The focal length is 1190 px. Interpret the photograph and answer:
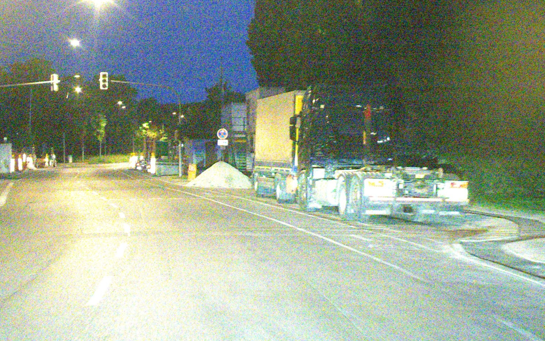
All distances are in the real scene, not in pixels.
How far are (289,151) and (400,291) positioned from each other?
84.4 feet

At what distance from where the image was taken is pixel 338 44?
195 ft

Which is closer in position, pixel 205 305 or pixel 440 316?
pixel 440 316

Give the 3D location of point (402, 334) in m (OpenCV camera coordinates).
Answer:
(1.17, 1.46, 10.69)

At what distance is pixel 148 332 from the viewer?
10.6 metres

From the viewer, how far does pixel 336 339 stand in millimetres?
10211

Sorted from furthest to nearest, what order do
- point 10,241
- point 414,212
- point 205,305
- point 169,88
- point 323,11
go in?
point 169,88, point 323,11, point 414,212, point 10,241, point 205,305

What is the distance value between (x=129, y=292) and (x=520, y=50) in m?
27.7

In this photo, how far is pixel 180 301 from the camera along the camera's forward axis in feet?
43.0

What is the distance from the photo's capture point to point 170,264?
704 inches

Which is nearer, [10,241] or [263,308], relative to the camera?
[263,308]

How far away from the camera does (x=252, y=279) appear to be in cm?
1542

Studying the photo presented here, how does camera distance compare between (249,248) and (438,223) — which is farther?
(438,223)

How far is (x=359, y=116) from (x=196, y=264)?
1705 cm

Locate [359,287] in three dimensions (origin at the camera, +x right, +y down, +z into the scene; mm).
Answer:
(1074, 1434, 14739)

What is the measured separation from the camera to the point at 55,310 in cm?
1246

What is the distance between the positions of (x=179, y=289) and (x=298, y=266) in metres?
3.46

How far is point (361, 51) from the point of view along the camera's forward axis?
58304 mm

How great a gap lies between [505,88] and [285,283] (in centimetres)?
2299

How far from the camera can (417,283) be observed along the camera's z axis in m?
15.4

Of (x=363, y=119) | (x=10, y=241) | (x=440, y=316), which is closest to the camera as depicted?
(x=440, y=316)

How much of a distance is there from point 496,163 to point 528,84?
277 cm

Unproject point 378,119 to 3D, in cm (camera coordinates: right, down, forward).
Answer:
(288, -139, 3236)
